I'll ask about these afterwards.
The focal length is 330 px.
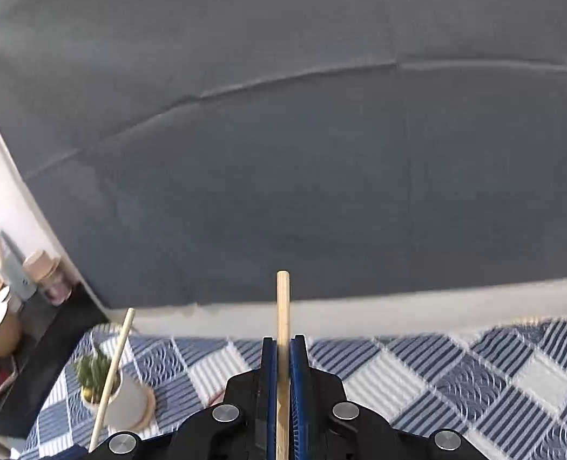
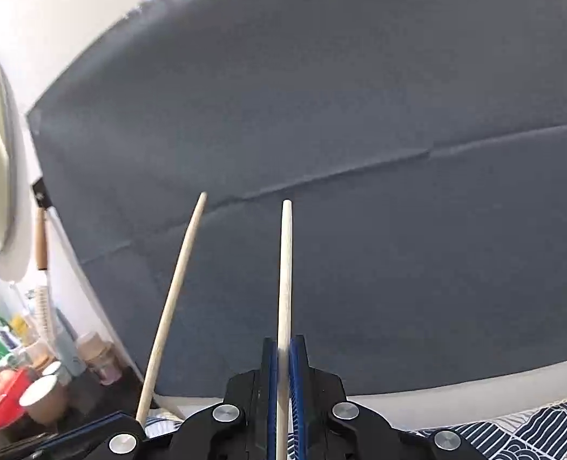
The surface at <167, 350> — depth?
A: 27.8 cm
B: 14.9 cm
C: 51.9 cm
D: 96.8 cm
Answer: C
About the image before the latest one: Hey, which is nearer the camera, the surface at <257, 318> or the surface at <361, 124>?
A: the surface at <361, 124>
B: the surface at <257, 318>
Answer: A
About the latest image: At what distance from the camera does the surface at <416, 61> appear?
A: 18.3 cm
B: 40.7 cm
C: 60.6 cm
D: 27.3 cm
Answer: D
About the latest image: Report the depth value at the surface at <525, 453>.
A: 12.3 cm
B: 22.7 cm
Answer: B
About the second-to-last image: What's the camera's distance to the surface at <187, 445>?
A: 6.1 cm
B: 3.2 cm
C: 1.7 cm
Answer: A
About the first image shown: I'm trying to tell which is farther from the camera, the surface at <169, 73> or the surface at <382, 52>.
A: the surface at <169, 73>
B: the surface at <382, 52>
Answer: A
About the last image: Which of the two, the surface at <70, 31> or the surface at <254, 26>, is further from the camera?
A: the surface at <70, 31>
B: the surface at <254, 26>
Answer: A
